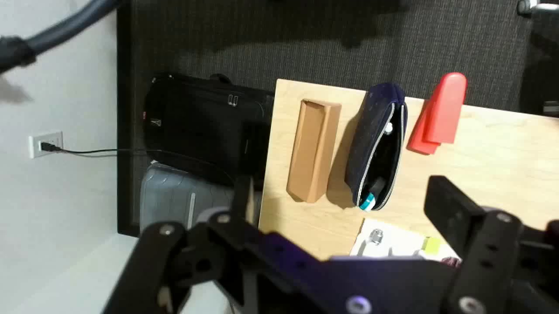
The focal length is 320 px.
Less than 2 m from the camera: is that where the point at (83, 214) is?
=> yes
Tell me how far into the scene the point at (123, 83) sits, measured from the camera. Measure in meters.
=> 1.329 m
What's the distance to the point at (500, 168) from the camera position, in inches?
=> 20.8 in
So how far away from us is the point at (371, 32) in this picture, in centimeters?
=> 119.3 cm
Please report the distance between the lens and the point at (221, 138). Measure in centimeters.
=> 113.4 cm
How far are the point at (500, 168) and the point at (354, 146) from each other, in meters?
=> 0.250 m
